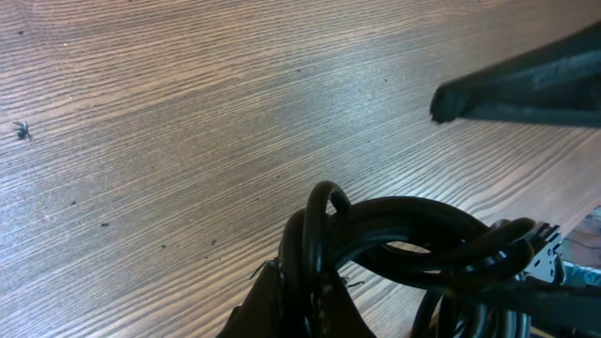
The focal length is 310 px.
Query: Roughly how much farther back than the spot at pixel column 215, row 15 is the spot at pixel column 526, row 38, in cm? Just the number.
Result: 18.8
Query: Guess how far the spot at pixel column 262, row 55 is from the lens. Give it in cm. Just the number.
Result: 24.8
Query: As seen in the photo, which lies farther from the camera: the spot at pixel column 35, row 206 or the spot at pixel column 535, row 43?
Result: spot at pixel column 535, row 43
Query: From the camera, how far is the spot at pixel column 279, row 111, in cm? Just the number.
Result: 25.9
Query: How much distance separates the camera from the spot at pixel column 368, row 164, in cm? Just the number.
Result: 30.8
